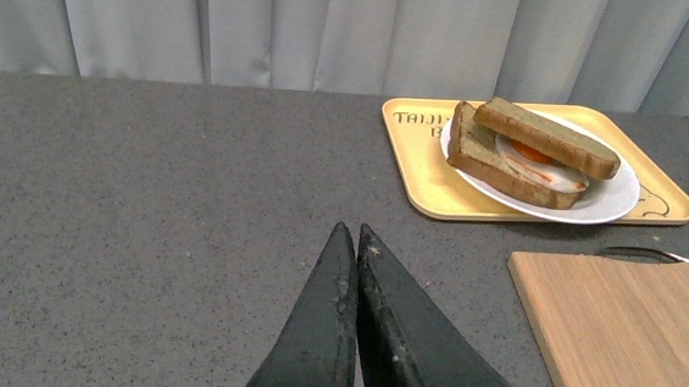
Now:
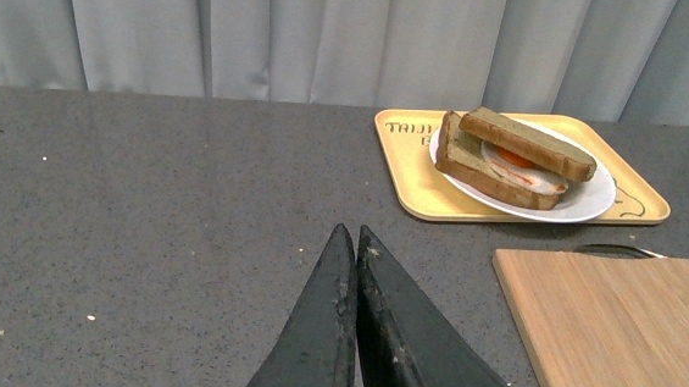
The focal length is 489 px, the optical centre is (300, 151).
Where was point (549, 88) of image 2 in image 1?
[566, 77]
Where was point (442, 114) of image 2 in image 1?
[453, 104]
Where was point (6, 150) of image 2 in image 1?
out of view
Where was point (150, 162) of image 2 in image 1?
[144, 154]
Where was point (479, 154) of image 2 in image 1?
[494, 148]
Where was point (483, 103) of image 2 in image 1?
[496, 91]
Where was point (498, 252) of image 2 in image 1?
[514, 254]
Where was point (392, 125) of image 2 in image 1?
[400, 114]
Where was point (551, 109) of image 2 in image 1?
[568, 98]
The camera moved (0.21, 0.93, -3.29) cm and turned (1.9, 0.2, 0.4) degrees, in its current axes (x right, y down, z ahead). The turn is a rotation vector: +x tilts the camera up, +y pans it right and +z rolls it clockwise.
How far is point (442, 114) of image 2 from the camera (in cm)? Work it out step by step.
Same point in image 1: (453, 104)
Lens distortion: small
Without the rotation = (453, 104) rotated by (-1.9, -0.2, -0.4) degrees = (450, 119)
Disparity in x = 450 - 442 = 8 px, too small to triangulate
Depth by eye ≈ 70.7 cm
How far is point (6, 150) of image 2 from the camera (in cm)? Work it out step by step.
Same point in image 1: out of view, so can't triangulate
Depth by eye ≈ 58.2 cm
